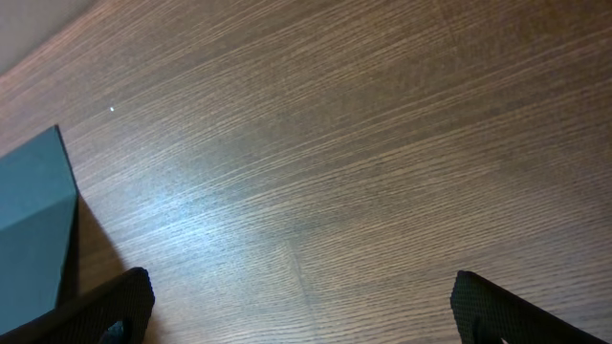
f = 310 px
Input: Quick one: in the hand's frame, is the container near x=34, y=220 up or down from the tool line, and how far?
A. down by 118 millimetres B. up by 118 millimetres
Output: A
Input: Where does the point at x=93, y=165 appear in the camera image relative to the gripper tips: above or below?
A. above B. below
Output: A
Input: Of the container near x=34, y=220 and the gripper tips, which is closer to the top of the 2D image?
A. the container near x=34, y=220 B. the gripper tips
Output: A
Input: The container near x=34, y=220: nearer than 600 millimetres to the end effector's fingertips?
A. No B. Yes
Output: B
